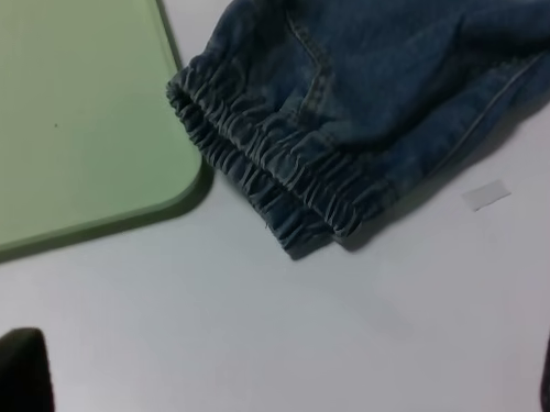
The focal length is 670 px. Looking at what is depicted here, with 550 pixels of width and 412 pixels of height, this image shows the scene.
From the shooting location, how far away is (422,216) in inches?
15.64

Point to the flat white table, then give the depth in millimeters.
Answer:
(353, 313), 366 millimeters

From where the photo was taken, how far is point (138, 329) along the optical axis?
360 mm

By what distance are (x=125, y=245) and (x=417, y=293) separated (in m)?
0.167

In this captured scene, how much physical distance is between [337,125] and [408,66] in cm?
6.4

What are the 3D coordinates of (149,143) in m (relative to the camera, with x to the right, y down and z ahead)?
(-0.079, -0.039, 0.420)

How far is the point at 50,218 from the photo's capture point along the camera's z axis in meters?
0.391

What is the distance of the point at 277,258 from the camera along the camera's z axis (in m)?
0.382

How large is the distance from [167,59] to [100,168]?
95 mm

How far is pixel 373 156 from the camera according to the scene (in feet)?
1.293

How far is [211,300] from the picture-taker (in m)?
0.369

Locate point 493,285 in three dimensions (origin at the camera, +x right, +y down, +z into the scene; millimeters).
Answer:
(121, 44, 375)

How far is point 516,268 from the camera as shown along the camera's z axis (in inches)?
14.98

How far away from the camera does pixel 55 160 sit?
1.350 feet

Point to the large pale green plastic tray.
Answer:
[24, 103]

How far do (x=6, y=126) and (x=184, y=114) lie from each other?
4.90 inches
